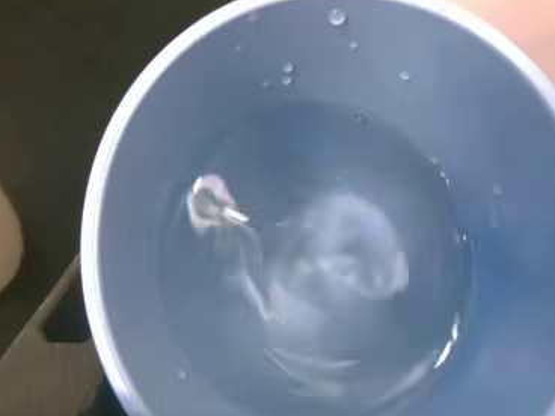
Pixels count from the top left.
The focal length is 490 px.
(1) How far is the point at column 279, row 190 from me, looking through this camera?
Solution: 12.2 centimetres
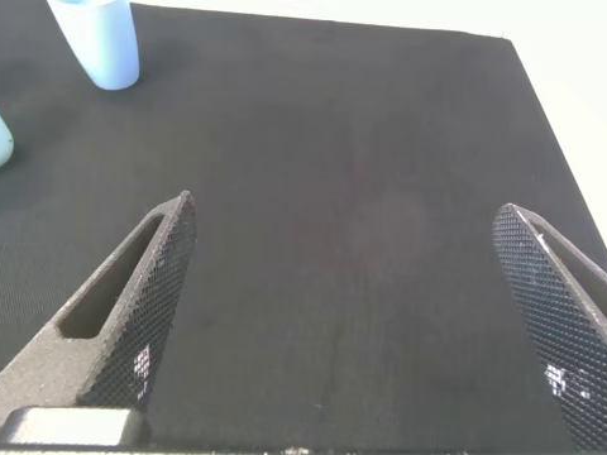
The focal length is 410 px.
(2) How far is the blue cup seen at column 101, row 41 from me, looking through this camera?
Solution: 44.4 centimetres
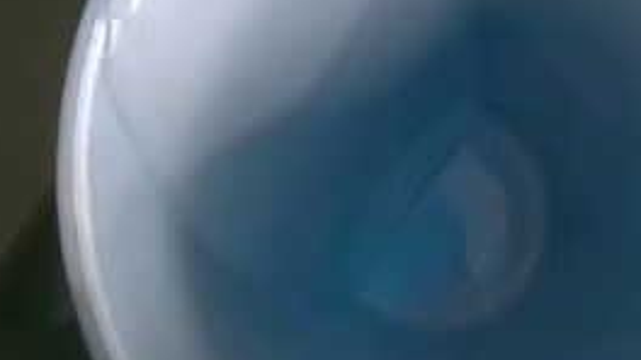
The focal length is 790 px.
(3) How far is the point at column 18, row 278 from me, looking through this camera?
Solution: 8.6 centimetres
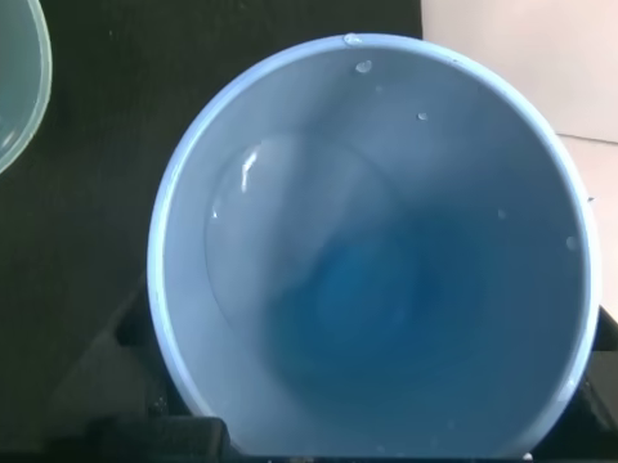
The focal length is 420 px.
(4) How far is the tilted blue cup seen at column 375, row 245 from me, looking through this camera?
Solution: 12.5 centimetres
